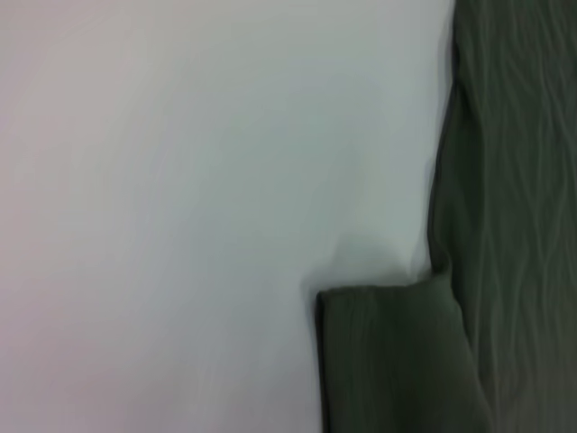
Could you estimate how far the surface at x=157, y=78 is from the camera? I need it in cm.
The surface at x=157, y=78 sits about 17.1 centimetres away.

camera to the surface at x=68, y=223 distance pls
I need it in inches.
Maybe 5.6 inches.

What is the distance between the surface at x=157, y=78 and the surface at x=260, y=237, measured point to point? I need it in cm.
Close to 6.1 centimetres.

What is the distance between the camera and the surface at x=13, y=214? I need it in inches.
It's 5.2 inches away.

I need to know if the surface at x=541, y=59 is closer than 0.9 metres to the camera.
yes

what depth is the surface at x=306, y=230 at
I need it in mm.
Around 205 millimetres.

